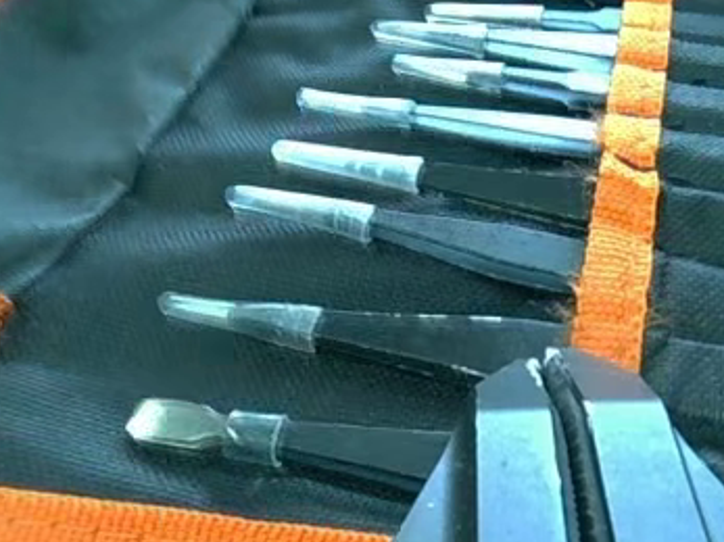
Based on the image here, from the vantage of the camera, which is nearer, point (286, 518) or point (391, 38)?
point (286, 518)

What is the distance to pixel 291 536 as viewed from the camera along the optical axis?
10.1 centimetres

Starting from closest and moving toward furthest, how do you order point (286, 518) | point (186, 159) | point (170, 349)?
point (286, 518) → point (170, 349) → point (186, 159)

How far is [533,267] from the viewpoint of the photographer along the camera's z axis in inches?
4.90

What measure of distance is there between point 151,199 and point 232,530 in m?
0.069

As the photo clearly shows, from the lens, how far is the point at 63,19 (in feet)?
0.591

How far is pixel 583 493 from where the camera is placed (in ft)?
0.219

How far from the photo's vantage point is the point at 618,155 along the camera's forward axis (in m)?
0.139

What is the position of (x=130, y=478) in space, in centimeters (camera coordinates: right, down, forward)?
(-3.0, 2.8, 11.1)

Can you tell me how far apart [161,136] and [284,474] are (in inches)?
2.99

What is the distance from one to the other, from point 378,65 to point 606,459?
0.113 meters

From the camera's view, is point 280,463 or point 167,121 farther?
point 167,121

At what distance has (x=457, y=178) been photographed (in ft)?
0.444

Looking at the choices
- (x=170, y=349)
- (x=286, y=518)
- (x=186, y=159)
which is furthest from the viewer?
(x=186, y=159)

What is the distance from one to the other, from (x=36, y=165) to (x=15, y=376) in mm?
46

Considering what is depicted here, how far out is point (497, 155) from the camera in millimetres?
144

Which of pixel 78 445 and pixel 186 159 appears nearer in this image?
pixel 78 445

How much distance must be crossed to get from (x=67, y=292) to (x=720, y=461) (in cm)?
10.3

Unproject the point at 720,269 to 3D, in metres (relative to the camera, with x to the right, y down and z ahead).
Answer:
(0.056, 0.000, 0.121)

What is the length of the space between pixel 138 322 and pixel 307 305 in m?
0.028

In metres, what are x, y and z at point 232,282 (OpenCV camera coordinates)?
(-0.020, 0.002, 0.131)

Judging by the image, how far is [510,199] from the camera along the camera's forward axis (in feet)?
0.433

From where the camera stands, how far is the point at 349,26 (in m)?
0.179
